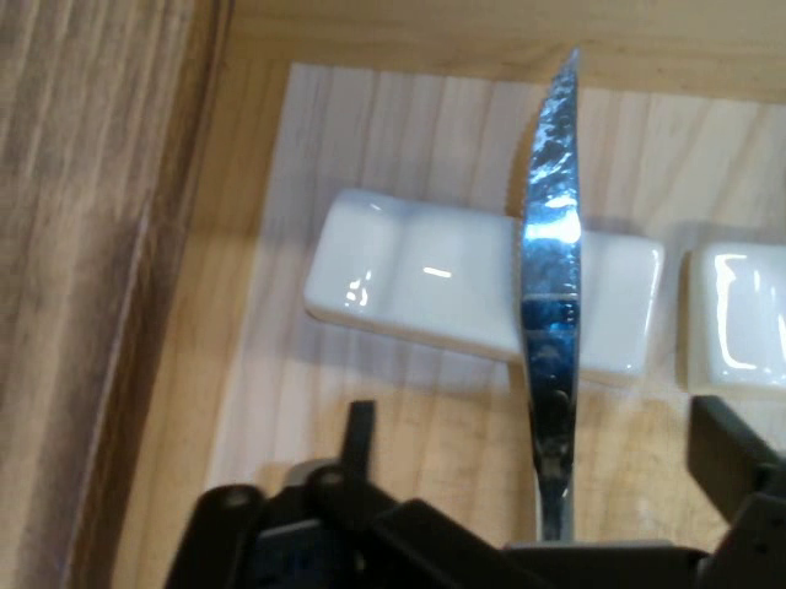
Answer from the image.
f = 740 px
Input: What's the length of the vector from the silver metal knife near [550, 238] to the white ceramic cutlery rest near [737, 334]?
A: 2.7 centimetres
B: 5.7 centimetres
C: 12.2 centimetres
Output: B
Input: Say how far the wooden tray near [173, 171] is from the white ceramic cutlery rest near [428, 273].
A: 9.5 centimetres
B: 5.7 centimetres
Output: A
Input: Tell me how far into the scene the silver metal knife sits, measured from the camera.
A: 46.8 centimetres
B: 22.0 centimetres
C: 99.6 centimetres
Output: B
